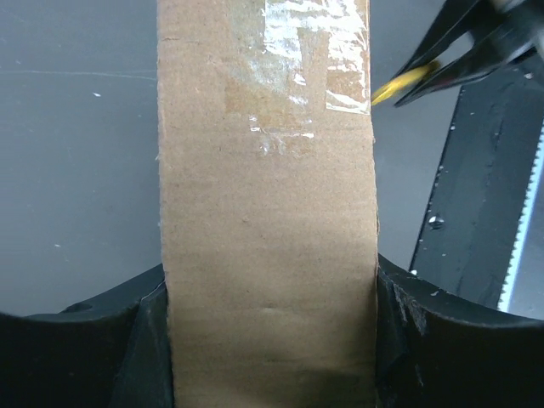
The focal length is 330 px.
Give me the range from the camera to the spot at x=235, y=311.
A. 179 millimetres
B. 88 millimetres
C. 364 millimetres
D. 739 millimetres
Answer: B
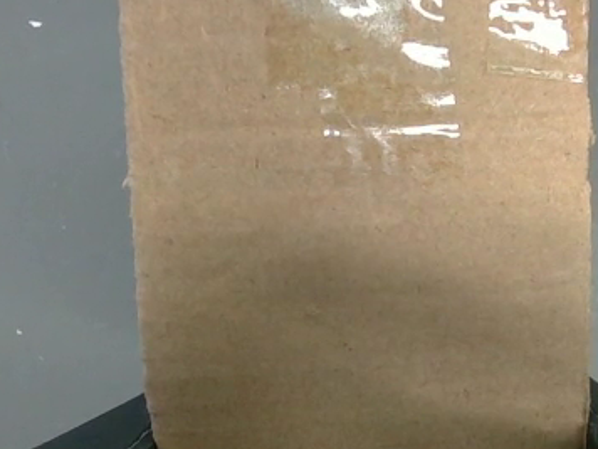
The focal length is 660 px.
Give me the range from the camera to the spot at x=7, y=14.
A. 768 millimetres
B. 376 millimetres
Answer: B
